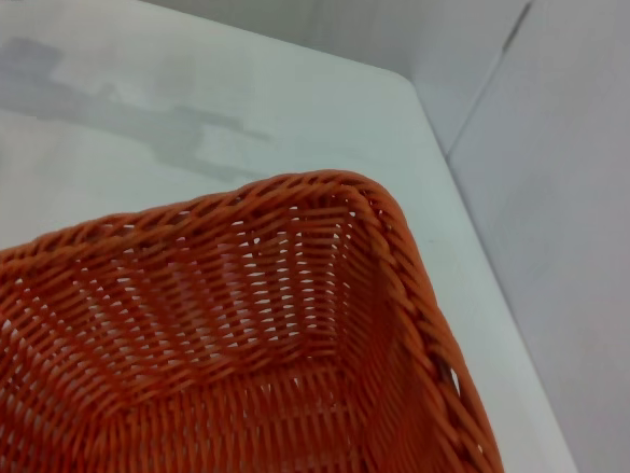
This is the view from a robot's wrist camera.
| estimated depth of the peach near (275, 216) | Can't see any peach |
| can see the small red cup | False |
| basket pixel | (323, 335) |
